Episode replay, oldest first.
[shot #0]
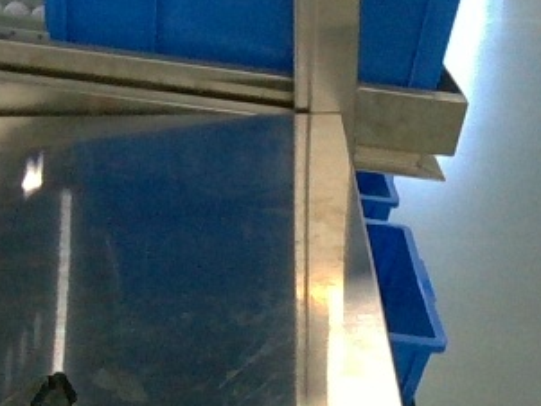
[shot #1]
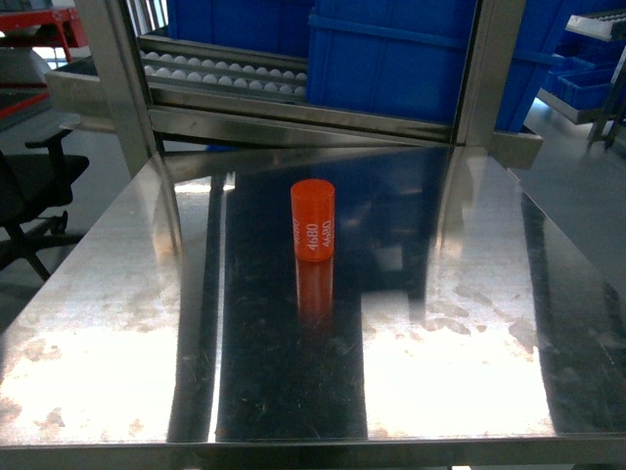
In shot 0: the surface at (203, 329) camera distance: 45 cm
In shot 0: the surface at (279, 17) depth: 80 cm
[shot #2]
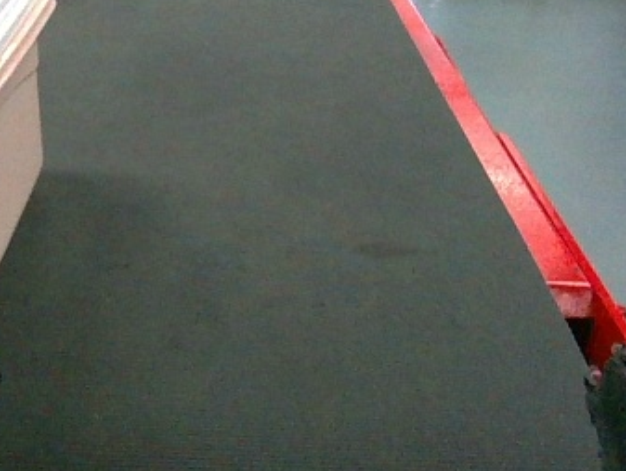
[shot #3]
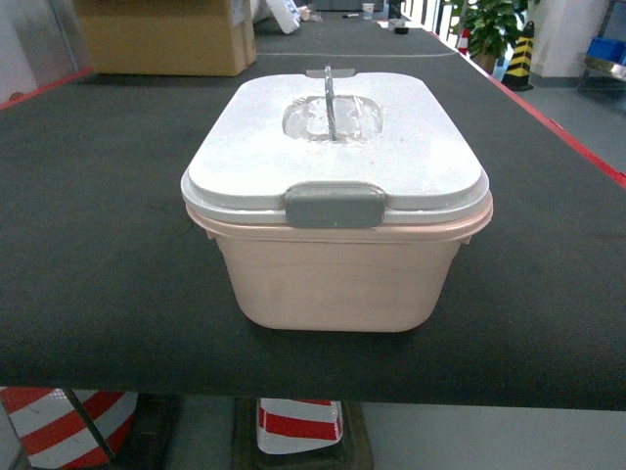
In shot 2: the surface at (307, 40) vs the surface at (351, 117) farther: The surface at (307, 40)
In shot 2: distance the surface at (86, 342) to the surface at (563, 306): 30 cm
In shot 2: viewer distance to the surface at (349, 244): 52 cm
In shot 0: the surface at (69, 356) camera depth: 43 cm
